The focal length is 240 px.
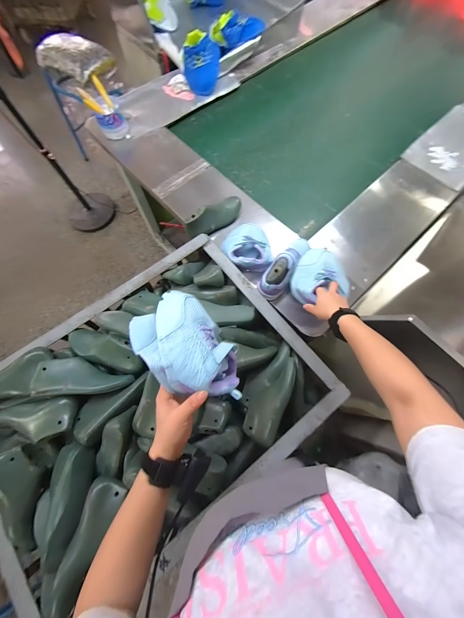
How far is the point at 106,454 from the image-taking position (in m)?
0.551

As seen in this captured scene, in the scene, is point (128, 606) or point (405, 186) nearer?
point (128, 606)

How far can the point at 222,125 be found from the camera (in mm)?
1068

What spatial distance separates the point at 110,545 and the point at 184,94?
147.1 cm

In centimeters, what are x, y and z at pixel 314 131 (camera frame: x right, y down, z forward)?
(38.3, -83.0, 110.6)

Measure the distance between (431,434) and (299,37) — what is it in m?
1.806

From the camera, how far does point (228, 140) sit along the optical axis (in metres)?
1.048

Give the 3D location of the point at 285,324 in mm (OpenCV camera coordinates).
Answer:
(147, 43, 652)

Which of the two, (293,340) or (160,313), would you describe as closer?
(160,313)

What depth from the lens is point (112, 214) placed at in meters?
1.638

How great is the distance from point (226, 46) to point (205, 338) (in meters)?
1.429

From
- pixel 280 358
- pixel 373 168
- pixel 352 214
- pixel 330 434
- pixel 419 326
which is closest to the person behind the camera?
pixel 419 326

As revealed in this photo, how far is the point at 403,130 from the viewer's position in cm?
110.1

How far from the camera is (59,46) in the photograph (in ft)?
4.245

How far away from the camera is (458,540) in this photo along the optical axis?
17.7 cm

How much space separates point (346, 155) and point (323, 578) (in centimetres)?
123.9

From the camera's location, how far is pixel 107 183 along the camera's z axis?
185.9cm

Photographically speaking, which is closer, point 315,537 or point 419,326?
point 315,537

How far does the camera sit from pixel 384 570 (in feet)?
0.624

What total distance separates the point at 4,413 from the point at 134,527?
0.480 meters

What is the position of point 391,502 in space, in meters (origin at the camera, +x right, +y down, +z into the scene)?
(0.157, 0.191, 0.234)

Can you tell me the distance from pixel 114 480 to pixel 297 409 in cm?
46.3

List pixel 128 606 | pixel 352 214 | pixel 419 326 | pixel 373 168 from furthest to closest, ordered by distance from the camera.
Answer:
pixel 373 168 → pixel 352 214 → pixel 419 326 → pixel 128 606
